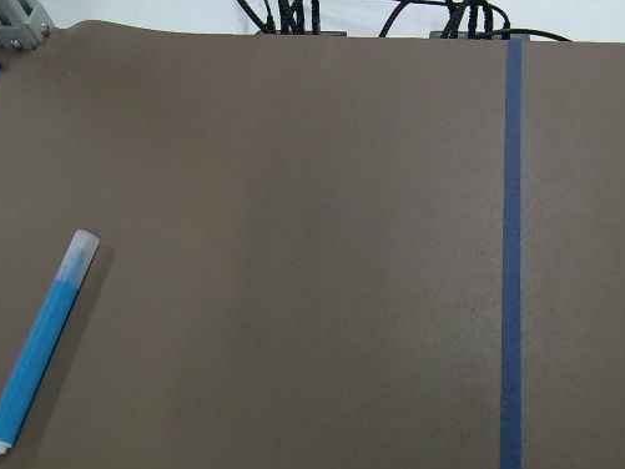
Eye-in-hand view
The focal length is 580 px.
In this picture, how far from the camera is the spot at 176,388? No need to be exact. 32 centimeters.
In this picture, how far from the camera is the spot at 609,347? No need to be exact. 30 centimeters.
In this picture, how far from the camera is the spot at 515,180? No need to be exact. 36 centimeters.
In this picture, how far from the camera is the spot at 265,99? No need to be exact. 42 centimeters.
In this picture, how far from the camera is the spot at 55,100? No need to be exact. 45 centimeters.
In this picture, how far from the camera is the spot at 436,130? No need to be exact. 39 centimeters.
